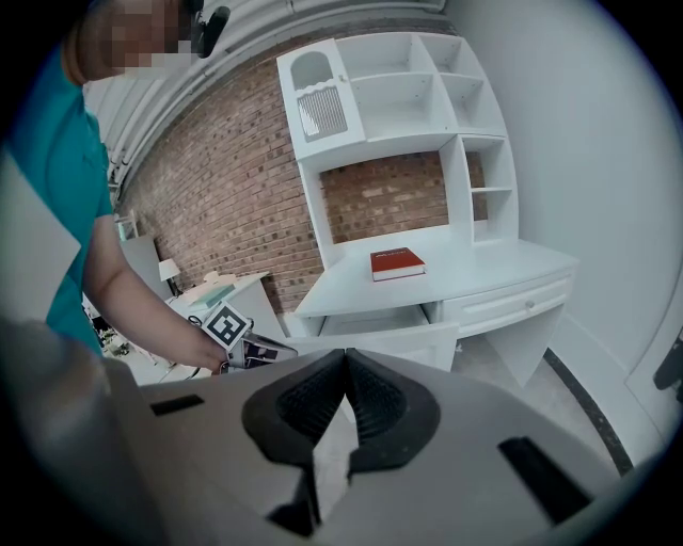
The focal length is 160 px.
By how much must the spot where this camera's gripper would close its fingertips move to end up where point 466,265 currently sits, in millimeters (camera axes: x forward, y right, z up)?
(373, 423, 83)

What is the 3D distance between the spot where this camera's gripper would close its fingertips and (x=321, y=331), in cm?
45.8

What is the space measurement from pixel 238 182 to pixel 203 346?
3.898 ft

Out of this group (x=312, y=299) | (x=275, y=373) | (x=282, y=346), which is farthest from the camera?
(x=312, y=299)

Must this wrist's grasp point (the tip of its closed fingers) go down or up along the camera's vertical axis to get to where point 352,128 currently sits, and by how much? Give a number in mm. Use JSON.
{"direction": "up", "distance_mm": 632}

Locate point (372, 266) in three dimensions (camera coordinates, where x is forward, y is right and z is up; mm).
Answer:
(576, 99, 27)

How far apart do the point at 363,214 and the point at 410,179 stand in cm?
35.1

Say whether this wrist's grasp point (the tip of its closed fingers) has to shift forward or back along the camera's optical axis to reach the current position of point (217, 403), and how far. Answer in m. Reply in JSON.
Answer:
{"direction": "back", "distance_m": 0.067}

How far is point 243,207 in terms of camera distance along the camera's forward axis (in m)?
1.01

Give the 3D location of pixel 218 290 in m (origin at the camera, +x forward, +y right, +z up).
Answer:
(0.786, -0.730, -0.097)

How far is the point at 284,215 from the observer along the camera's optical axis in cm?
100.6

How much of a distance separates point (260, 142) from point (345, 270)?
3.434 ft

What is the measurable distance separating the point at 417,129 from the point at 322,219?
0.72m

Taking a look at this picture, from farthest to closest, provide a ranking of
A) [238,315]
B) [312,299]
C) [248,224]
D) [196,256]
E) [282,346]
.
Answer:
1. [196,256]
2. [248,224]
3. [312,299]
4. [282,346]
5. [238,315]

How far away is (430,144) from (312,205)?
654 mm

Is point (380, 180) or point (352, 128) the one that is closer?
point (352, 128)

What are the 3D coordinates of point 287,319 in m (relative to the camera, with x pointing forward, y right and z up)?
(1.305, -0.493, -0.390)

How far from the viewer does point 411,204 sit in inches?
34.79

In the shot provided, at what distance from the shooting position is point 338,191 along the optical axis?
0.91 metres

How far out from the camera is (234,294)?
31.58 inches

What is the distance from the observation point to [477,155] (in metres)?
0.68

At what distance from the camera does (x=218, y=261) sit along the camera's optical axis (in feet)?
3.96

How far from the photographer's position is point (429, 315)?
46.6 centimetres

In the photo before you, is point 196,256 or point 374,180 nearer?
point 374,180

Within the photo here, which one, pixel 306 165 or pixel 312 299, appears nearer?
pixel 312 299

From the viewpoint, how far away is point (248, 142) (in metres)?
0.84

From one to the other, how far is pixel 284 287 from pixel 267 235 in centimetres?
41.0
